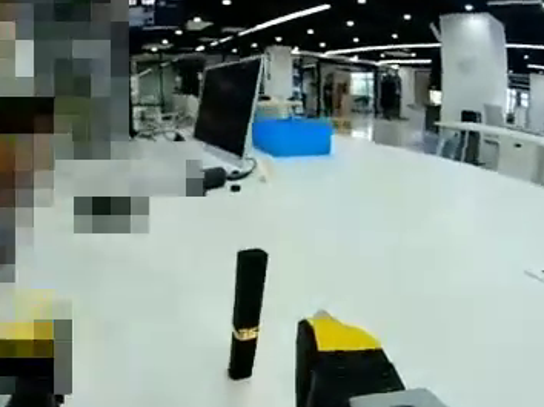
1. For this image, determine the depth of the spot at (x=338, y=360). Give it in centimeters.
It's roughly 8.5 cm from the lens.
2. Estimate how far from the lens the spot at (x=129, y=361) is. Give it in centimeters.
Around 21.2 cm.
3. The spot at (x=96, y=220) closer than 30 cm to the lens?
No.
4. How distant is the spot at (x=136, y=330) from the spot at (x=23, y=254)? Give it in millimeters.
My estimate is 214 mm.
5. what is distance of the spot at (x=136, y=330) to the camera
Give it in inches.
Approximately 9.7 in.
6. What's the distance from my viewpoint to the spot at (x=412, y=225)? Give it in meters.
Approximately 0.502 m.
